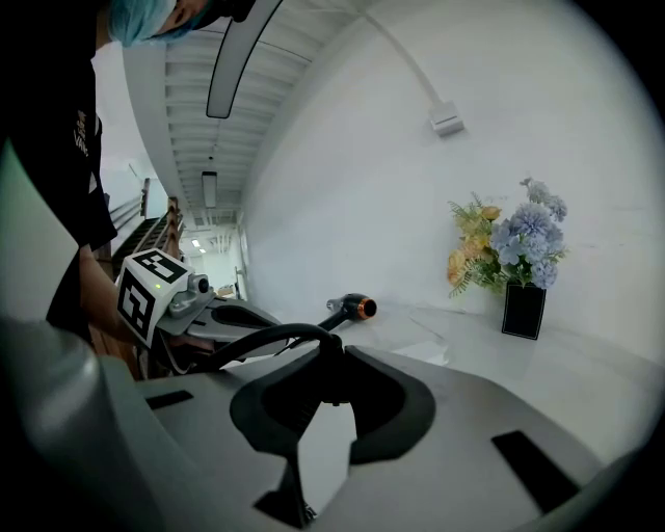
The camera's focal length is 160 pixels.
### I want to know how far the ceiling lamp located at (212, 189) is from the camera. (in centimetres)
197.5 centimetres

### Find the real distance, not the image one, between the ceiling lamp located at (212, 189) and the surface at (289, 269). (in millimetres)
2092 millimetres

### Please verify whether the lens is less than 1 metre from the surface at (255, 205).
No

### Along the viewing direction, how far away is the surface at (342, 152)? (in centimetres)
67.7 centimetres

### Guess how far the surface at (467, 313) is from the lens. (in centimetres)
38.3 centimetres

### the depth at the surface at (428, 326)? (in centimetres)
37.6 centimetres

